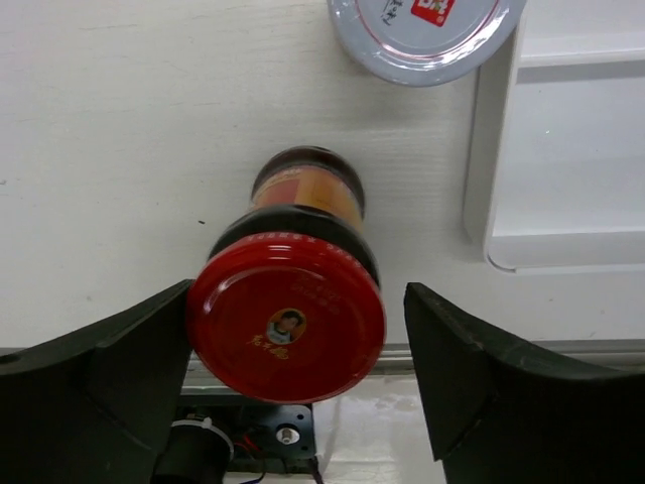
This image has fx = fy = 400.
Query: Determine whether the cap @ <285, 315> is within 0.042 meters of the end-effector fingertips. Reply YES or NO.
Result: YES
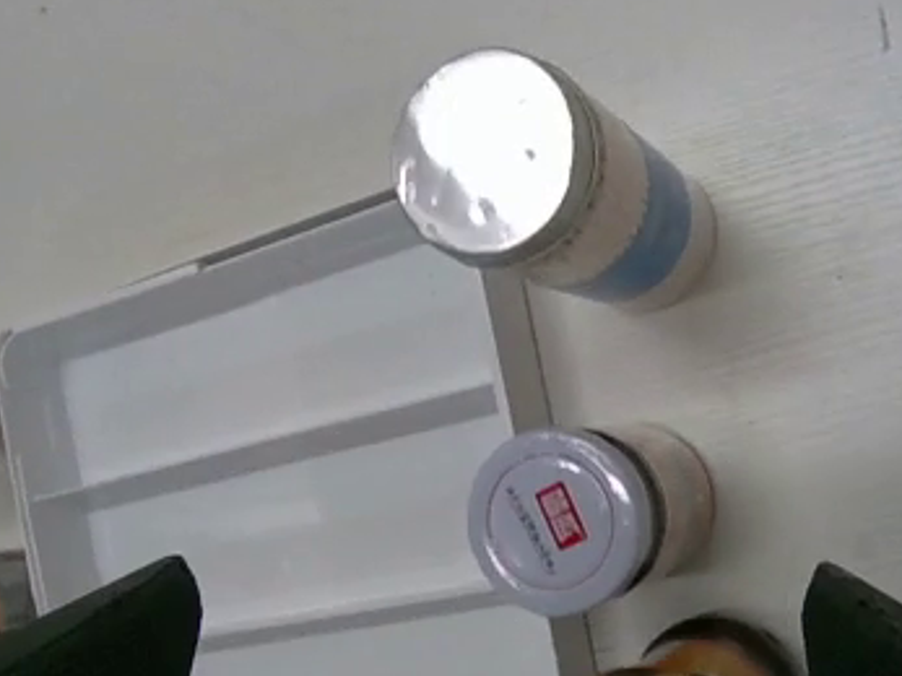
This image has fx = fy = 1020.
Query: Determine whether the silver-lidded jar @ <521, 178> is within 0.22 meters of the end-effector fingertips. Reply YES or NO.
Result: YES
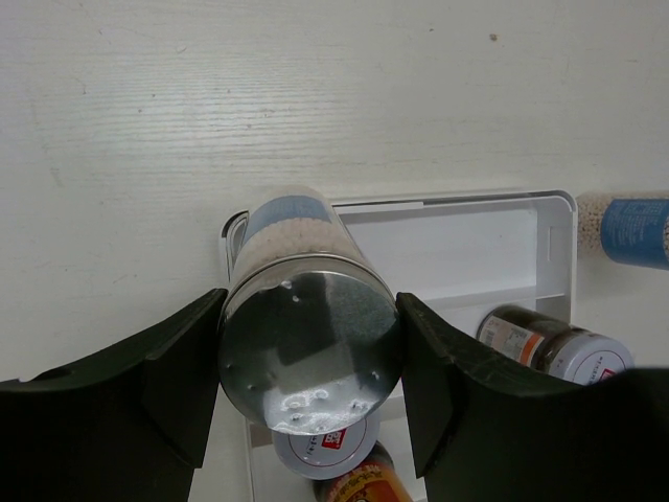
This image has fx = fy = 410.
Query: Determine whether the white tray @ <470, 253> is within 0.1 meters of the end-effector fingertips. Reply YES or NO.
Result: NO
